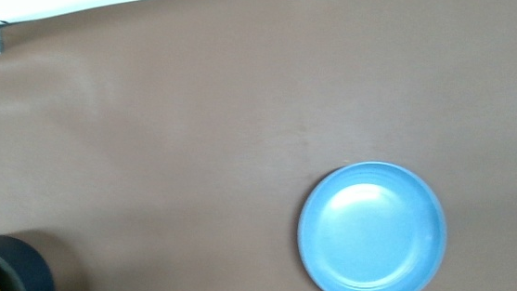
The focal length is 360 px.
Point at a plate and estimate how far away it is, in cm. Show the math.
Location: (372, 226)
Edges: (298, 234), (445, 234)
Apparent size = 445 − 298 = 147 px
Actual size ≈ 19.8 cm
Distance from the camera = focal length × actual size / apparent size = 360 × 19.8 / 147 = 48.5 cm
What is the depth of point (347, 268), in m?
0.492
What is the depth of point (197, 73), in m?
0.500
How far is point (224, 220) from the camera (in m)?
0.501
